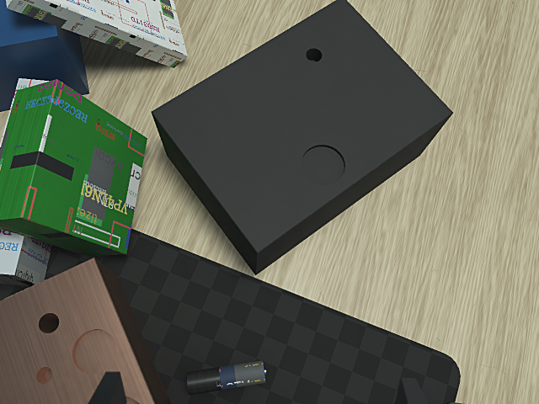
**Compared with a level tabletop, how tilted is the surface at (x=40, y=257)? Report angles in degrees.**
90

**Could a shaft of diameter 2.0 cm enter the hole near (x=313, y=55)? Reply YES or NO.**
NO

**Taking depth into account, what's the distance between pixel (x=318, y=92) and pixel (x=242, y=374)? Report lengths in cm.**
19.0

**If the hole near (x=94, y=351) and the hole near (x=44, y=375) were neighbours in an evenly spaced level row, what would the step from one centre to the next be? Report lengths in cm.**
2.9

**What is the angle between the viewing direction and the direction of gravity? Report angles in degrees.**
19

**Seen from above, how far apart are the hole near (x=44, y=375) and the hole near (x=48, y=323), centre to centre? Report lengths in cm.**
2.8

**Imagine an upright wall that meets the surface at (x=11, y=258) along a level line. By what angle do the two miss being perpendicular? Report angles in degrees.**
0

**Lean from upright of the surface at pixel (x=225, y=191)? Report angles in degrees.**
90

